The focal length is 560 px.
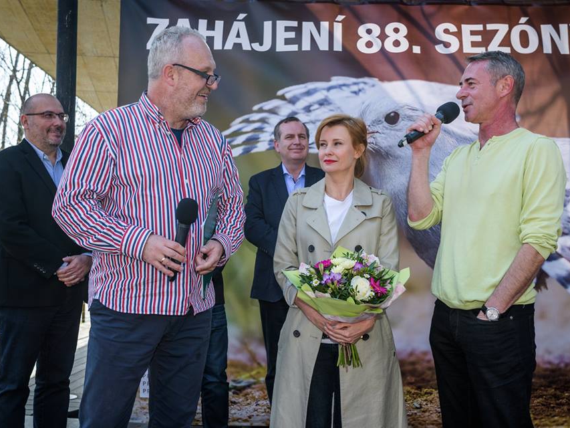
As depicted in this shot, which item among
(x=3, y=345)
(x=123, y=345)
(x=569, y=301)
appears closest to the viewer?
(x=123, y=345)

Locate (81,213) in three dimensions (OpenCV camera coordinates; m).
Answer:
(-0.80, 0.00, 2.21)

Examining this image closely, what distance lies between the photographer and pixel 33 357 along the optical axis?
3.37 m

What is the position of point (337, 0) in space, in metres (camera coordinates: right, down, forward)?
(0.42, -1.70, 4.41)

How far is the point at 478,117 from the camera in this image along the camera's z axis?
8.82 ft

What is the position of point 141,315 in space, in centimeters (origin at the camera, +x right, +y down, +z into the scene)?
(-59, 42, 229)

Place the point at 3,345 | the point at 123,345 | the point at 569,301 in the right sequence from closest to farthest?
1. the point at 123,345
2. the point at 3,345
3. the point at 569,301

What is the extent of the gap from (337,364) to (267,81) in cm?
260

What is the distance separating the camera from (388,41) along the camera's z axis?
4.45 m

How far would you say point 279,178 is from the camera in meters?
4.21

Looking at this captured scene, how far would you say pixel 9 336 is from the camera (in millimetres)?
3326

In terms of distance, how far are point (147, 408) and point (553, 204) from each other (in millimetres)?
3355

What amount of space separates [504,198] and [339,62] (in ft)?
7.68

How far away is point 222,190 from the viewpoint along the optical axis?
2745 millimetres

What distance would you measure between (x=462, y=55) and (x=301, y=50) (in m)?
1.29

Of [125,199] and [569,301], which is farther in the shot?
[569,301]

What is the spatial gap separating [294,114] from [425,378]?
237cm

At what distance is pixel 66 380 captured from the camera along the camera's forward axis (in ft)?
11.9

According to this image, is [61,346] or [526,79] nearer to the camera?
[61,346]

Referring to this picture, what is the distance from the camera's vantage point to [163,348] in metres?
2.45

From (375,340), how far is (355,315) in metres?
0.34

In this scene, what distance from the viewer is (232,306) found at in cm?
449
